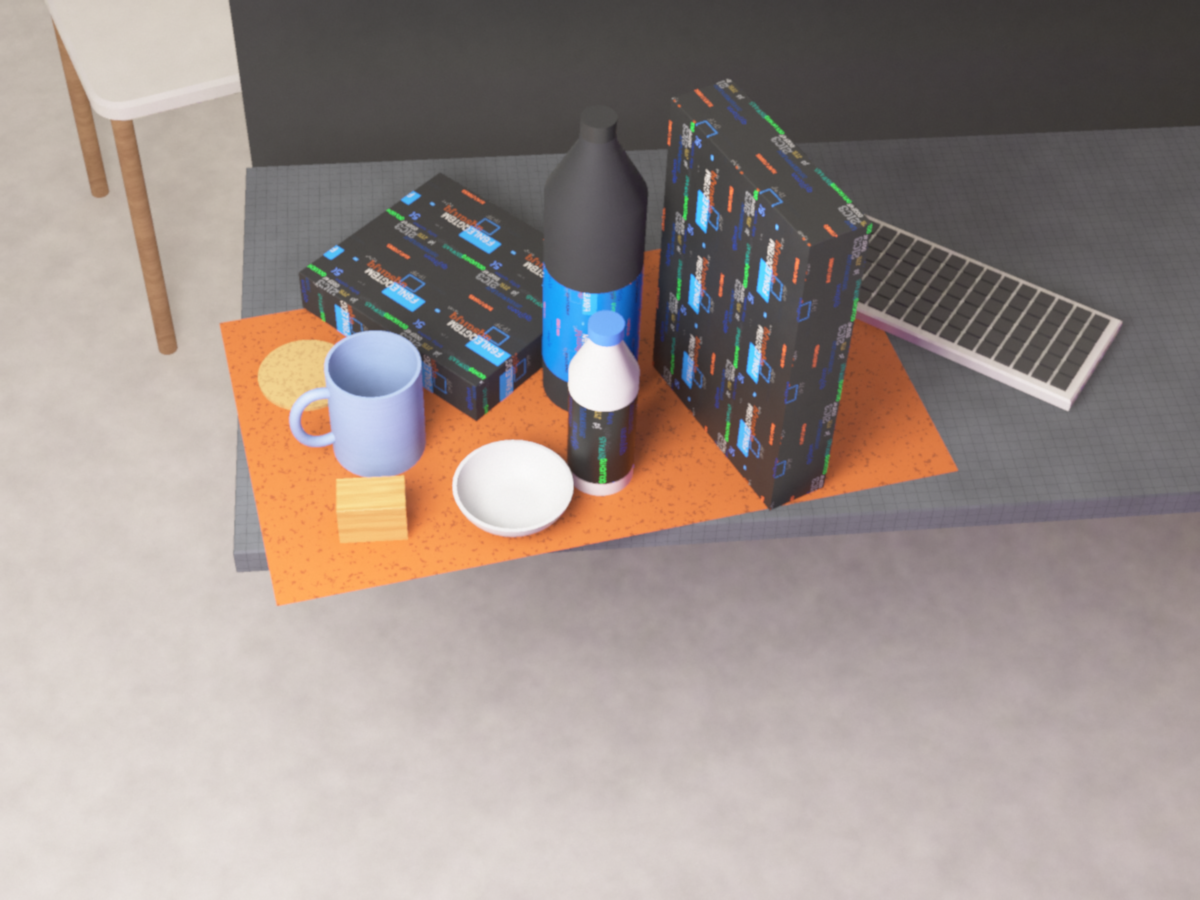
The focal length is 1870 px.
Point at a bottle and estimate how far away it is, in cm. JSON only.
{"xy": [591, 246], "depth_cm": 156.0}
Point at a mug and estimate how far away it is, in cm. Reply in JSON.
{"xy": [368, 422], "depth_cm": 160.5}
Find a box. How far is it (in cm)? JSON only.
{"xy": [442, 291], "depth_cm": 175.2}
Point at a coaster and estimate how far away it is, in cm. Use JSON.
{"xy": [294, 373], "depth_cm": 173.6}
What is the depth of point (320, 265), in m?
1.771
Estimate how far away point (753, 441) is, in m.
1.625
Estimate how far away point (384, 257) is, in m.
1.781
